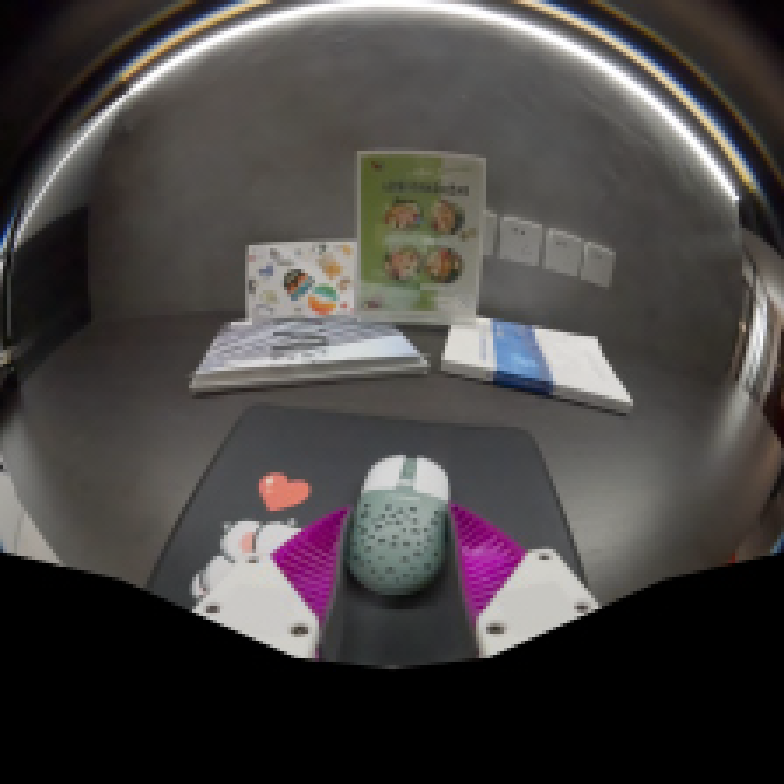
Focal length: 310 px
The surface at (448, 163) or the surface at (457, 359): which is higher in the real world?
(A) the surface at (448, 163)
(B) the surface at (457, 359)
(A) the surface at (448, 163)
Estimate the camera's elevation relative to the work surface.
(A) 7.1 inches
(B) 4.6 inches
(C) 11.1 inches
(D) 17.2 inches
(A) 7.1 inches
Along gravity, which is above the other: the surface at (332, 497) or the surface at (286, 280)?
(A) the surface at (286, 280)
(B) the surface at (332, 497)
(A) the surface at (286, 280)
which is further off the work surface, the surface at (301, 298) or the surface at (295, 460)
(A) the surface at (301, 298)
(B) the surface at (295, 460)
(A) the surface at (301, 298)
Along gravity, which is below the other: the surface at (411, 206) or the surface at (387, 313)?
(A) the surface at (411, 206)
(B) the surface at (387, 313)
(B) the surface at (387, 313)
